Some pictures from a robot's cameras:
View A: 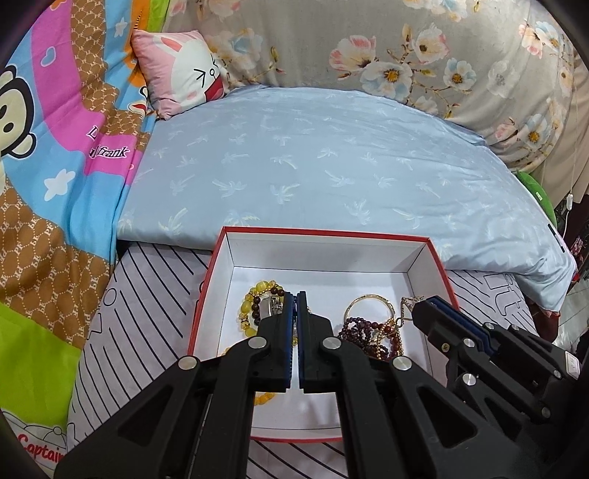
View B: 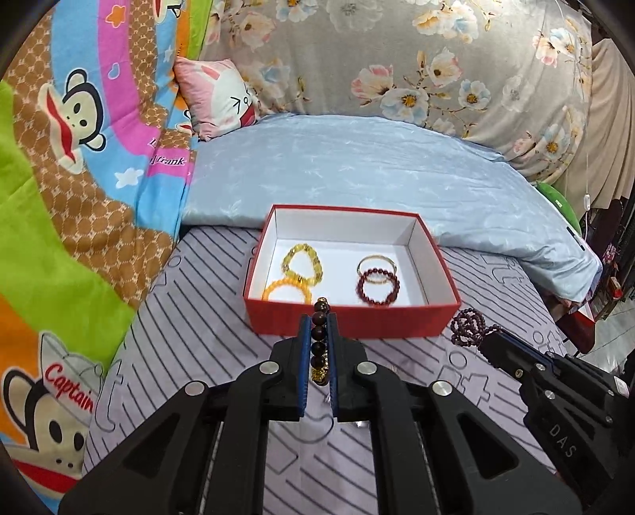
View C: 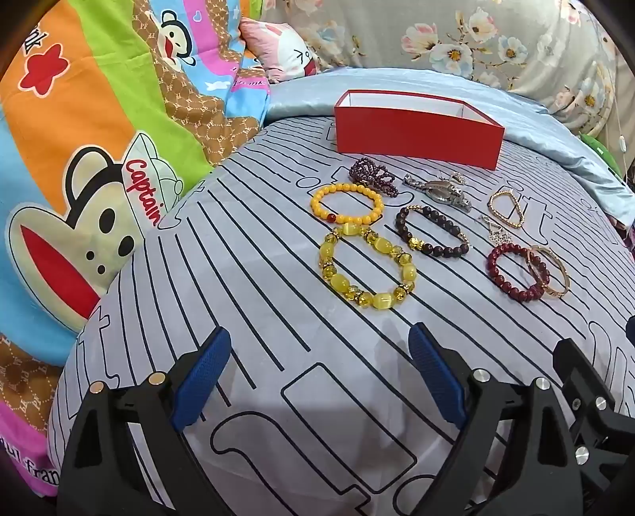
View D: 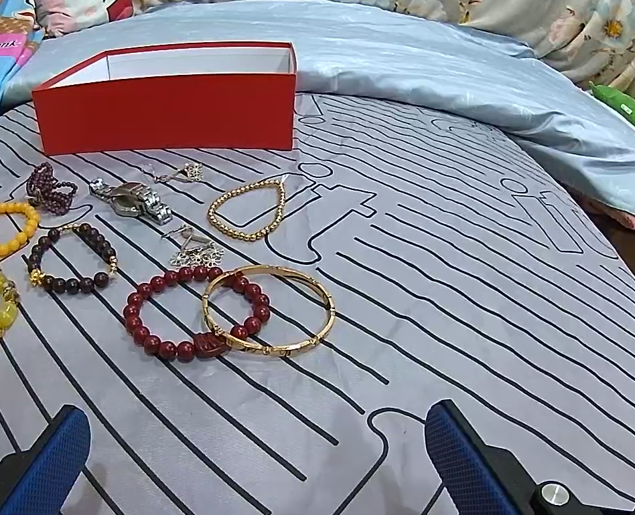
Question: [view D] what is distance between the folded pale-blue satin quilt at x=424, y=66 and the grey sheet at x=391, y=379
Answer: 58.2cm

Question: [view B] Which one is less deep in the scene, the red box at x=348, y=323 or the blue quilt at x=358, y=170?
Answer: the red box

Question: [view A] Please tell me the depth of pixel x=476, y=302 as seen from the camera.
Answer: 23.8cm

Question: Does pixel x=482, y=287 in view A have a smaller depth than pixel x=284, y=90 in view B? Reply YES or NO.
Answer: YES

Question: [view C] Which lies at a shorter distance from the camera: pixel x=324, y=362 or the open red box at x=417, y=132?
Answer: pixel x=324, y=362

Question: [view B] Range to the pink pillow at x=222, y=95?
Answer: 69.0cm

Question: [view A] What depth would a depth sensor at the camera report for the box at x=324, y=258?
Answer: 25.0cm

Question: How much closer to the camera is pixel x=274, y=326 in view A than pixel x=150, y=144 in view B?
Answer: 32.2cm

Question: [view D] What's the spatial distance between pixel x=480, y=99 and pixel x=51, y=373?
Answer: 54.4cm

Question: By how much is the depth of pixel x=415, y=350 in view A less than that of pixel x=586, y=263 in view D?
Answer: 5.6cm

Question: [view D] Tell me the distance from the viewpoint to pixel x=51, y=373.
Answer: 14.9cm

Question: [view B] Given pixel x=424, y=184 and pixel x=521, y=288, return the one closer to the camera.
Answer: pixel x=521, y=288

